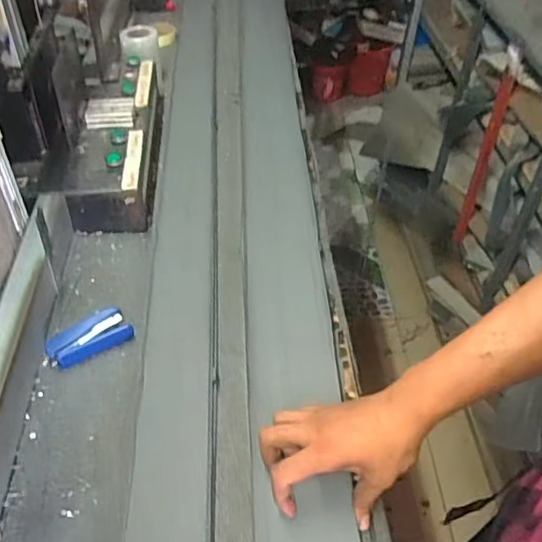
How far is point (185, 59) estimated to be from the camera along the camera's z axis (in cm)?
142.2

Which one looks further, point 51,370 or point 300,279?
point 300,279

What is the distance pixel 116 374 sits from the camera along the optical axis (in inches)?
25.82

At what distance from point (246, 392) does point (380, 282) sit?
4.870ft

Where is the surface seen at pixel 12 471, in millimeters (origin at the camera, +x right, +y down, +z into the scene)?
(-284, 220, 551)

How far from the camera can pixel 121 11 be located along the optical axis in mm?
1467

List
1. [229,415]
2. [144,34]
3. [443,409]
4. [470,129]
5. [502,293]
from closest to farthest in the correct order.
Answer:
[443,409], [229,415], [144,34], [502,293], [470,129]

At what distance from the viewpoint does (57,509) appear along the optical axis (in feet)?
1.72

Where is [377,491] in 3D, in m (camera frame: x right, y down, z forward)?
(0.098, 0.209, 0.513)

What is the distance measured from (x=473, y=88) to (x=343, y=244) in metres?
0.83

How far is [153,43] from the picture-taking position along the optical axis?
47.61 inches

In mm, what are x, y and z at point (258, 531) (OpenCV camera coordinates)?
(-14, 263, 532)

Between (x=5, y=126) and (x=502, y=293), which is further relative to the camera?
(x=502, y=293)

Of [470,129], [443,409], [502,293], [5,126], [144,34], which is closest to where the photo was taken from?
[443,409]

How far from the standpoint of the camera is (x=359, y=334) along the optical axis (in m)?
1.92

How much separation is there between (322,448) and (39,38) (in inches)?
28.63

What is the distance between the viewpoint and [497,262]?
1.38 metres

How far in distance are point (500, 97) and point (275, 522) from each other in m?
1.12

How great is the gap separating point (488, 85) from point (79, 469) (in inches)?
52.43

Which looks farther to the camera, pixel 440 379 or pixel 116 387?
pixel 116 387

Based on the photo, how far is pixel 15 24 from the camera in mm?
702

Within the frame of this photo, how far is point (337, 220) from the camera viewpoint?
2.28 m

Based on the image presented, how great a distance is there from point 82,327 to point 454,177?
1293 millimetres
